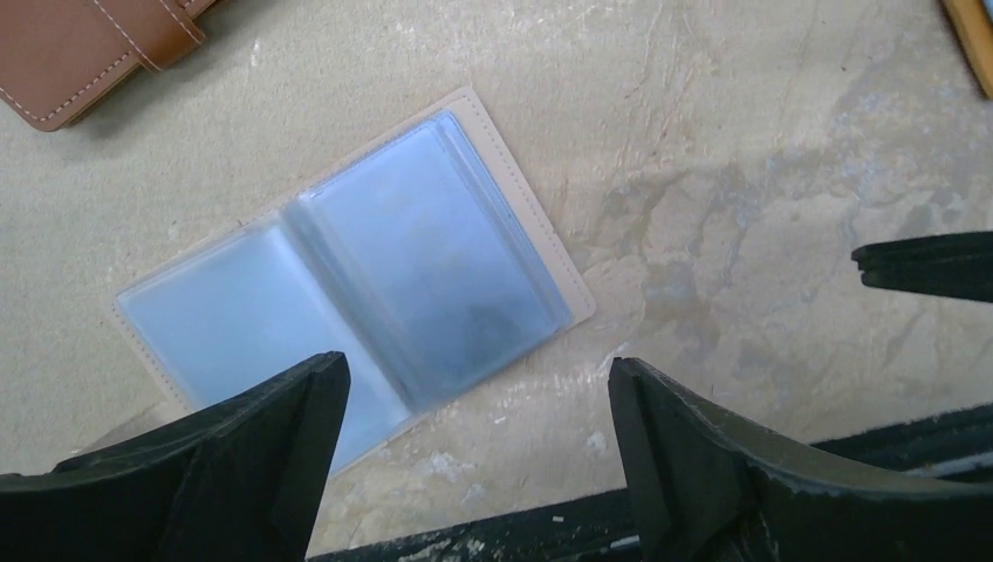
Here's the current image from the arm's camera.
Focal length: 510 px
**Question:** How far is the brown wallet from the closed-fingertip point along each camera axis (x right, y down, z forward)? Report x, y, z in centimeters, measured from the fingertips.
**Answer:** (-12.8, -10.1, 1.1)

